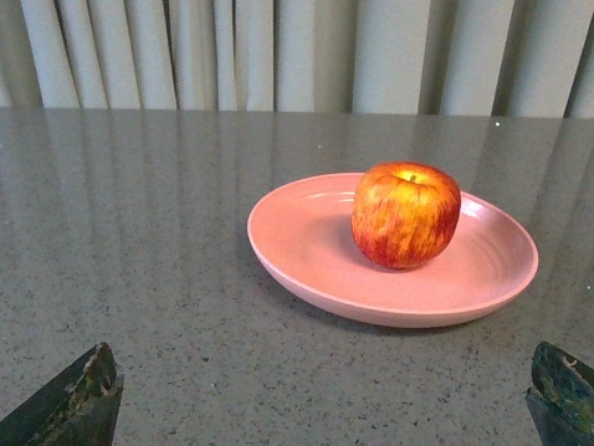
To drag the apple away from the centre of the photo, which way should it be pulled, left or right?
right
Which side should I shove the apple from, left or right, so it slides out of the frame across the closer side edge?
left
